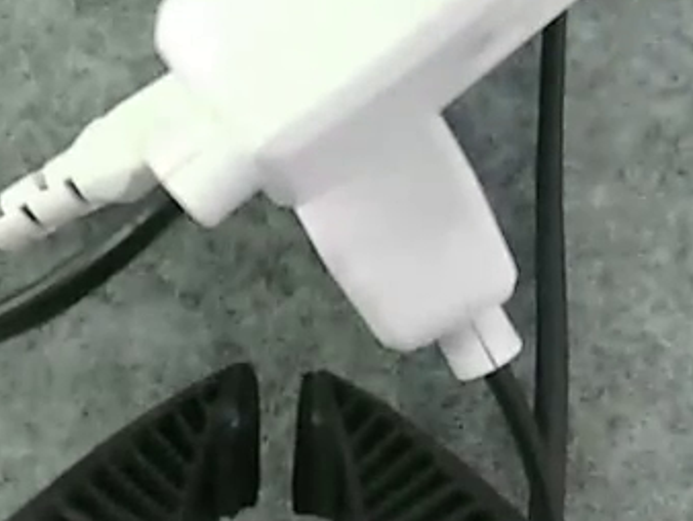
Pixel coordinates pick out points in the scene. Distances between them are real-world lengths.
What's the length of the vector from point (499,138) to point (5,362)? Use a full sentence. Measured point to point, point (499,138) and point (5,362) are 0.077 meters apart.
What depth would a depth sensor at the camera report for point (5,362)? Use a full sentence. The z-distance from the camera to point (5,362) is 0.129 meters.
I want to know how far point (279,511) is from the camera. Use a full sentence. Point (279,511) has a depth from the camera of 0.130 meters.
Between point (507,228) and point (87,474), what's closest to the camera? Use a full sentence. Of point (87,474) and point (507,228), the one nearer the lens is point (87,474).
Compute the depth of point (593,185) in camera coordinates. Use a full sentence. The camera sees point (593,185) at a depth of 0.136 meters.
